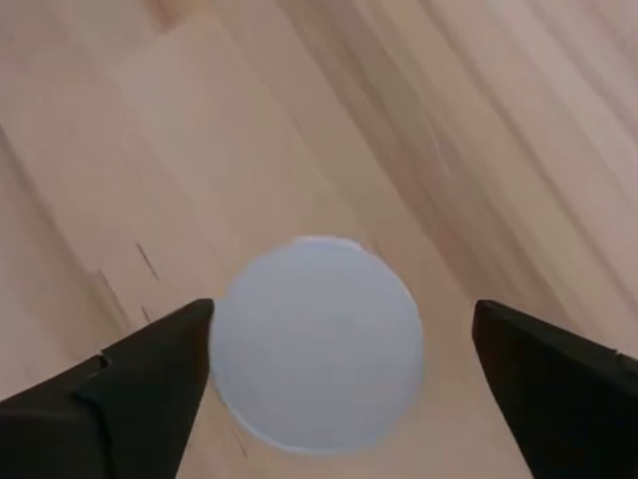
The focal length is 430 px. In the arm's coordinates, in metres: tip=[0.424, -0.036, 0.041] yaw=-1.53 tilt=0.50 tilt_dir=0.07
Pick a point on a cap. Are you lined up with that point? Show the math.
Cap: pixel (319, 341)
Where the gripper would land: (348, 315)
Gap right in the image ≈ -0.007 m
Gap up in the image ≈ -0.005 m
Image right, in the arm's axes = (cos(yaw), sin(yaw)) = (cos(-1.53), sin(-1.53)) = (0.041, -0.999)
Image up, in the arm's axes = (-sin(yaw), cos(yaw)) = (0.999, 0.041)
Move = gap right * image right + gap up * image up = -0.007 * (0.041, -0.999) + (-0.005) * (0.999, 0.041) = (-0.005, 0.007) m
New position = tip + move = (0.424, -0.036) + (-0.005, 0.007) = (0.419, -0.029) m
Distance to move = sqrt((-0.005)^2 + 0.007^2) = 0.009 m
Lined up (within 0.02 m)? 0.009 < 0.02, so yes
